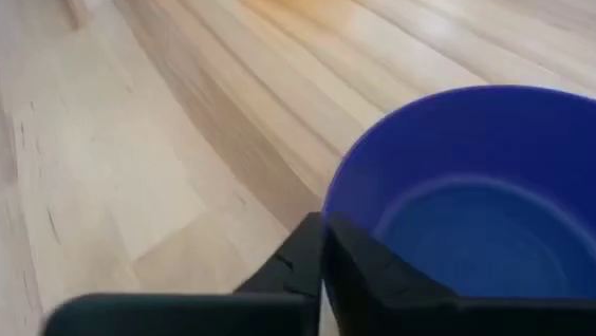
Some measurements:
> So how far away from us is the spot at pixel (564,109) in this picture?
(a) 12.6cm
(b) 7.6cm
a
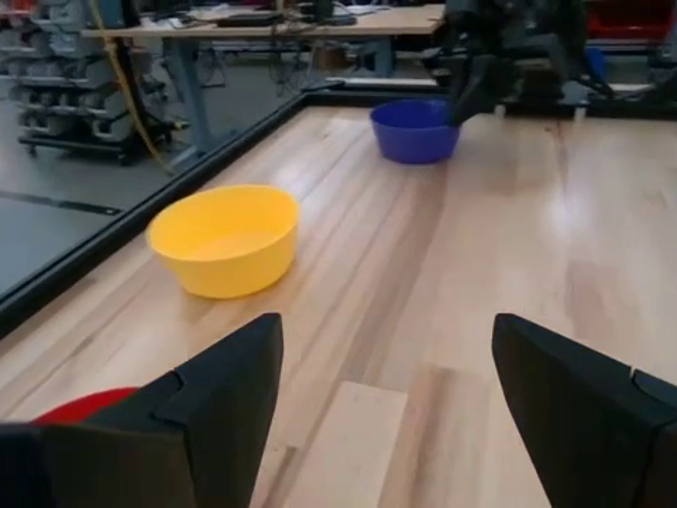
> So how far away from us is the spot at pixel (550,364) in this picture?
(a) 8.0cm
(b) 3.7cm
a
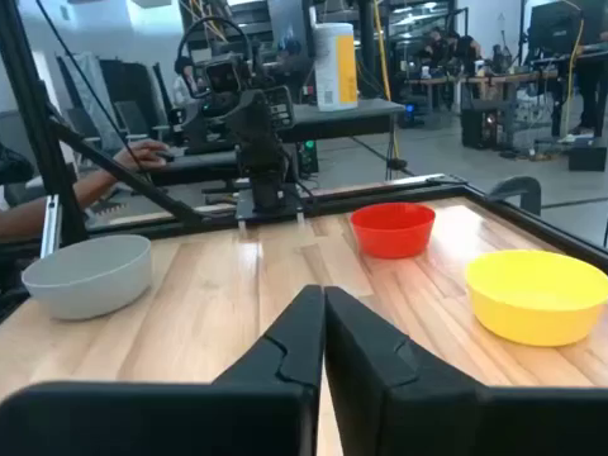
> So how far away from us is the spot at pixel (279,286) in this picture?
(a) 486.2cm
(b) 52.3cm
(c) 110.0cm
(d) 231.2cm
b
